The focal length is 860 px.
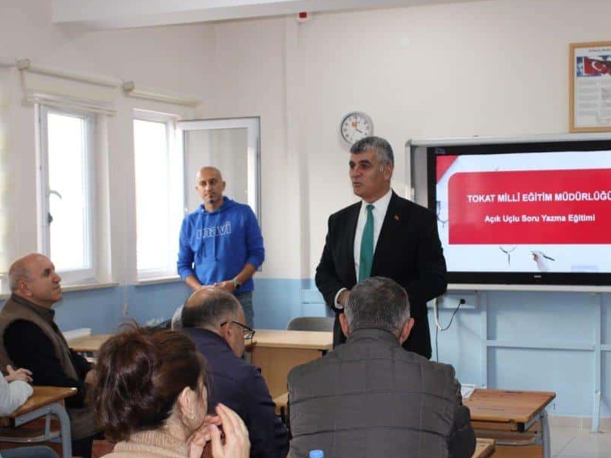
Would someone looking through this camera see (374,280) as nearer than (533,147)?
Yes

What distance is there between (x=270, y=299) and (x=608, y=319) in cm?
270

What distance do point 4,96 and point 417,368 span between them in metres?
3.97

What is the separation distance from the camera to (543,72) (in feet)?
20.5

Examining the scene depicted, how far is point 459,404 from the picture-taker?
2.30 metres

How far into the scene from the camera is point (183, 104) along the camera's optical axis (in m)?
7.07

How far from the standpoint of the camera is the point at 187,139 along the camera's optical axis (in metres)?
7.03

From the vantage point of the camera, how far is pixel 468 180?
622 cm

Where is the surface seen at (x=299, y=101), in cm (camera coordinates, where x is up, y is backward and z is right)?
(104, -700, -5)

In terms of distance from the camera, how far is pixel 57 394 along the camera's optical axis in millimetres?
3567

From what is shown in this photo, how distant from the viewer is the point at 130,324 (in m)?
1.75

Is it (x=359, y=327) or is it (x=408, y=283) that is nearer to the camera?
(x=359, y=327)

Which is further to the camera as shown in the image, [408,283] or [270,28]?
[270,28]

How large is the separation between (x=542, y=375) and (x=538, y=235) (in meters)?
1.05

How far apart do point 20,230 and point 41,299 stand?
56.9 inches

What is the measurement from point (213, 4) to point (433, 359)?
2988 millimetres

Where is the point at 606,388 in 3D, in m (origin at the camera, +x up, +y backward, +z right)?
(-1.14, -6.06, 2.15)

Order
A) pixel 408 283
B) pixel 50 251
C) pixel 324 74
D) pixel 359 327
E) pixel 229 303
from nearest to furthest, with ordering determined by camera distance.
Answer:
pixel 359 327
pixel 229 303
pixel 408 283
pixel 50 251
pixel 324 74

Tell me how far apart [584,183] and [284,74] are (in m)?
2.59

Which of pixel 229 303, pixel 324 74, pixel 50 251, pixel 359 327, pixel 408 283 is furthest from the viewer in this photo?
pixel 324 74

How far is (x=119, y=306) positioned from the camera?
20.7 ft

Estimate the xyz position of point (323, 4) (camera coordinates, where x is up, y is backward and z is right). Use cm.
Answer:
(134, -515, 11)

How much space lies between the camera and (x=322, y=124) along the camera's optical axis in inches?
275
